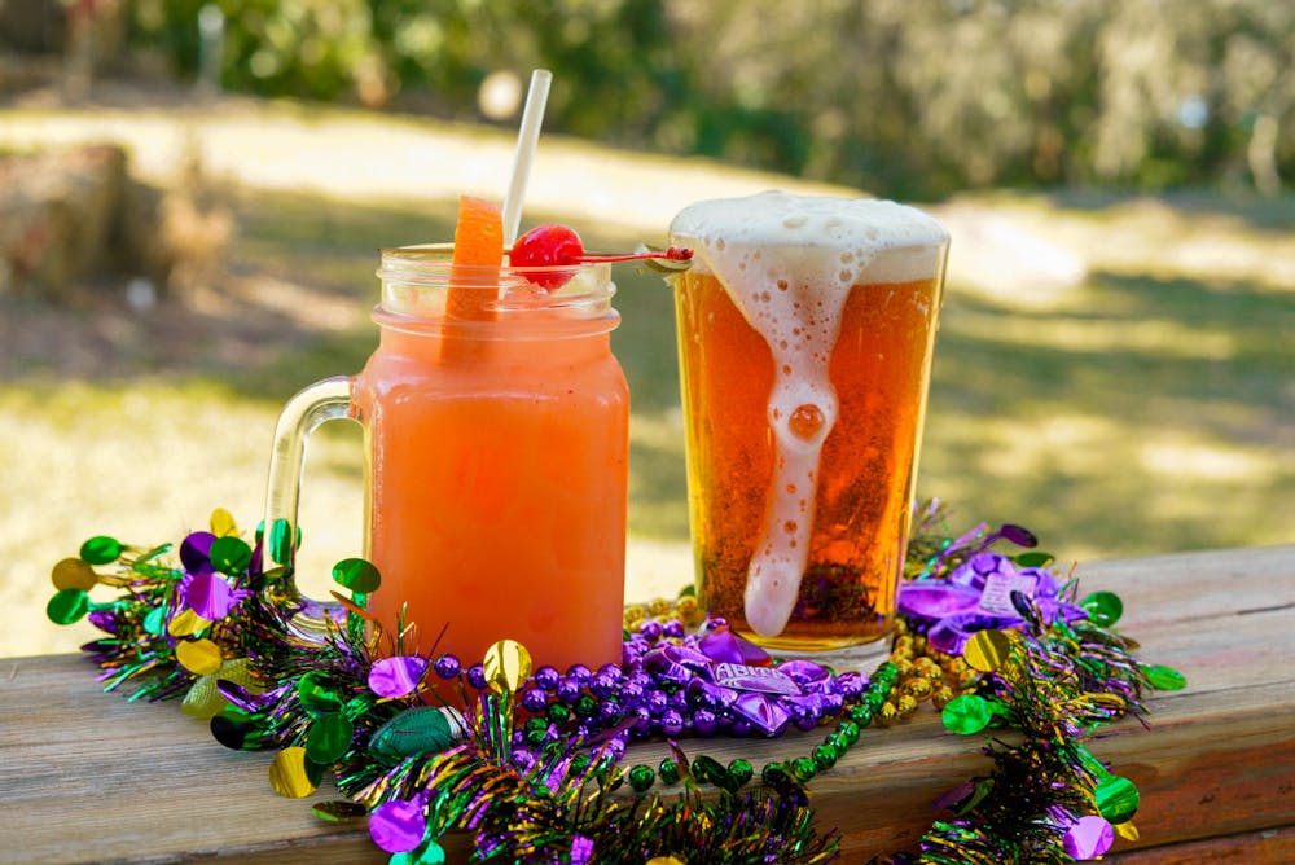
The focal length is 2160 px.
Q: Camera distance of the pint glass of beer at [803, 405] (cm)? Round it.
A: 69
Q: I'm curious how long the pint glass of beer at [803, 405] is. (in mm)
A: 146
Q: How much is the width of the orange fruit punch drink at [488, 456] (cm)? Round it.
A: 11
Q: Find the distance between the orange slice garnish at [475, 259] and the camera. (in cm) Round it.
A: 65
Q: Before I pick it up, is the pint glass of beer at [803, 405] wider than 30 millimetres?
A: yes
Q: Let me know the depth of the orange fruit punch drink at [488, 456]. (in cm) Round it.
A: 65
